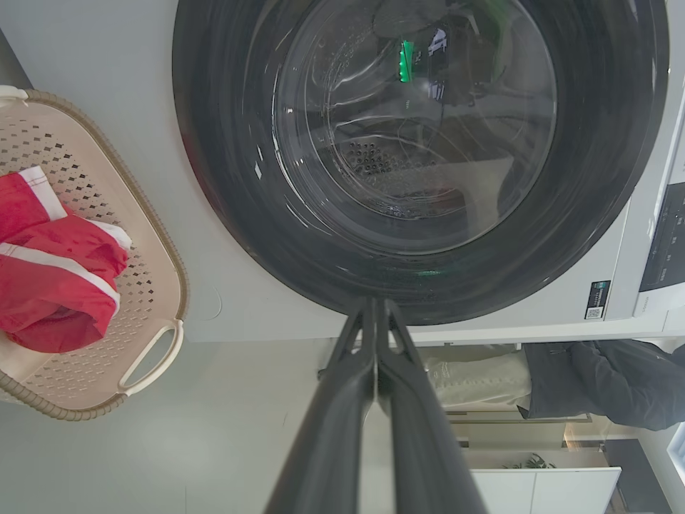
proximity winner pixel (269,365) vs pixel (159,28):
Pixel (159,28)
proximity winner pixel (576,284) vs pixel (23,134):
Pixel (23,134)
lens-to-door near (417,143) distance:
15.5 in
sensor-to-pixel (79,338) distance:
14.0 in
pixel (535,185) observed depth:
14.1 in
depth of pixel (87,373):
15.2 in
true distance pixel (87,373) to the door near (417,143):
17.0 in
